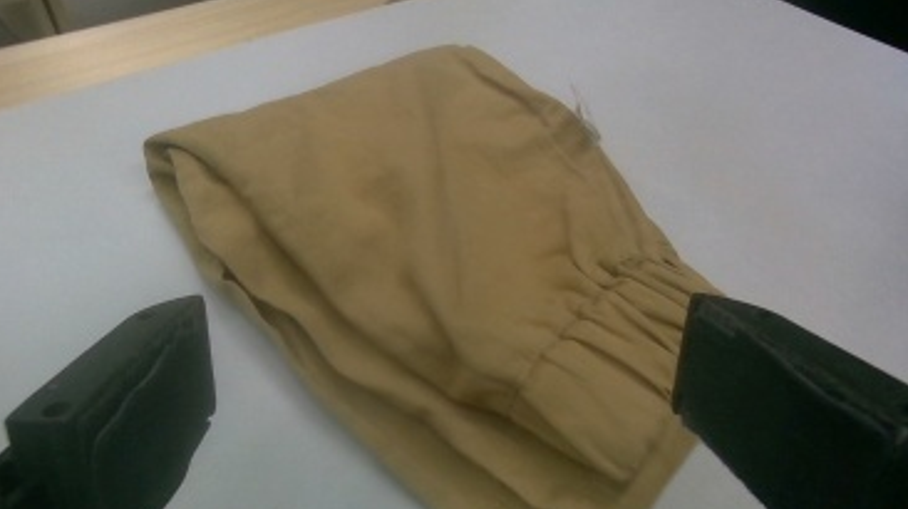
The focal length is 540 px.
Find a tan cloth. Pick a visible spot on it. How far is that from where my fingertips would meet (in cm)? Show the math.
Where the fingertips would meet: pixel (433, 321), depth ≈ 11.4 cm
Tan cloth: pixel (408, 212), depth ≈ 20.6 cm
Ahead = object depth - fingertip depth = 20.6 - 11.4 = 9.2 cm
Right of the fingertips ≈ -0.2 cm
Down from the fingertips ≈ -3.5 cm
Distance = √(ahead² + right² + down²) = √(9.2² + (-0.2)² + (-3.5)²) = 9.8 cm
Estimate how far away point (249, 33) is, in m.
0.367
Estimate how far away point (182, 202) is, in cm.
23.0
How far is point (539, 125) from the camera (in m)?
0.247
